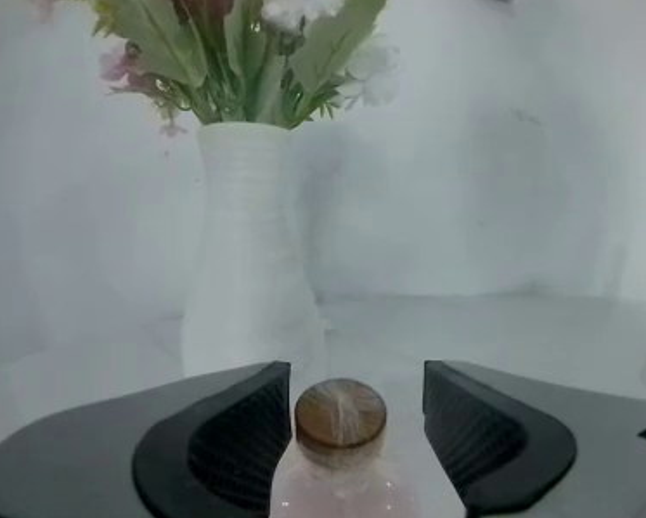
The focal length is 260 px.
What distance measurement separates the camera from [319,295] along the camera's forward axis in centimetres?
42.5

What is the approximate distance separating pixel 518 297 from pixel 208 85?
53.1 cm

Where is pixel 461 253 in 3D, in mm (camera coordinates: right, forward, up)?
(229, 397, 6)

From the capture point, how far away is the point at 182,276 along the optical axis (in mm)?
424

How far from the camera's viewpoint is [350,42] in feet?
0.345

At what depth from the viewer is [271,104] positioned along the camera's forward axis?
0.131 metres

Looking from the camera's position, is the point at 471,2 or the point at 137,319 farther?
the point at 137,319

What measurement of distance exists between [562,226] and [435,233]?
0.272 m

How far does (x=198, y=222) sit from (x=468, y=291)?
0.464m

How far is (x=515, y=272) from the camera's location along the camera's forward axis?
0.400m

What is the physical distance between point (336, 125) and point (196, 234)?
276 millimetres

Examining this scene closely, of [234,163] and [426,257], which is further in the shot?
[426,257]

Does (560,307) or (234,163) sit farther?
(560,307)

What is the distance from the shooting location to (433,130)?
0.349m

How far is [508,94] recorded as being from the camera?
320 millimetres

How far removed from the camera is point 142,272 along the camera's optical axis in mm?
423

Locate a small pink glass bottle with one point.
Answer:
(342, 506)

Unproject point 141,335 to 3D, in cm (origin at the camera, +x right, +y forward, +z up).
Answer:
(-29.2, 38.3, -12.5)
